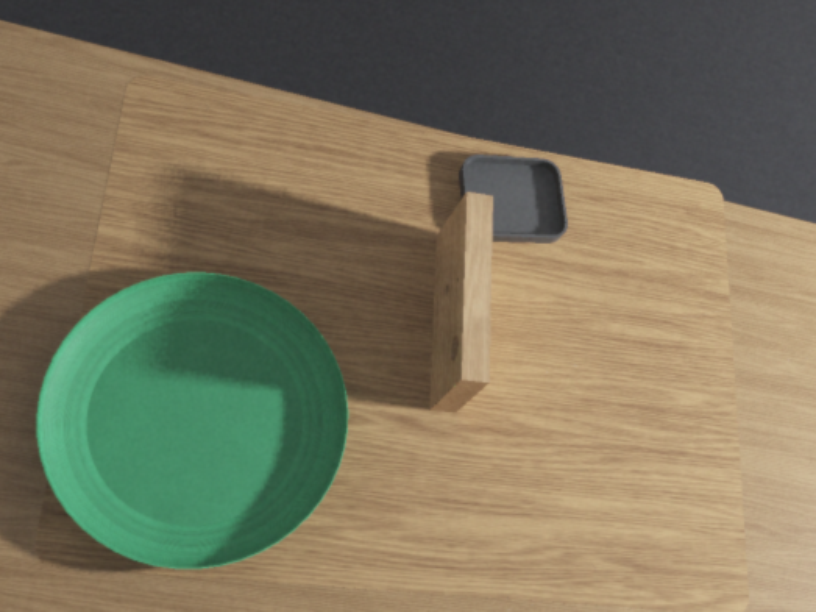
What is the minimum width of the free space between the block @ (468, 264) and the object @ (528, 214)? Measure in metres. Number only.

0.01

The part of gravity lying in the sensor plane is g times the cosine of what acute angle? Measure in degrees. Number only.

66

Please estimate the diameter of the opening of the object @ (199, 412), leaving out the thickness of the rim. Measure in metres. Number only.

0.24

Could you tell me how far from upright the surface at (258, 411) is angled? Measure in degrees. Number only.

90

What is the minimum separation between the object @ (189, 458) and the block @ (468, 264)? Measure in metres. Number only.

0.08

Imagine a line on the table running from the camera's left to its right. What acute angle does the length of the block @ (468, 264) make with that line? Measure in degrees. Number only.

87

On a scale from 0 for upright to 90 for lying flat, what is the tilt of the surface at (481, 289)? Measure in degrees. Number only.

90

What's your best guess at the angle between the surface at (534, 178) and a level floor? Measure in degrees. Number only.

0

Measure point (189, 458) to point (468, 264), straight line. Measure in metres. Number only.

0.28

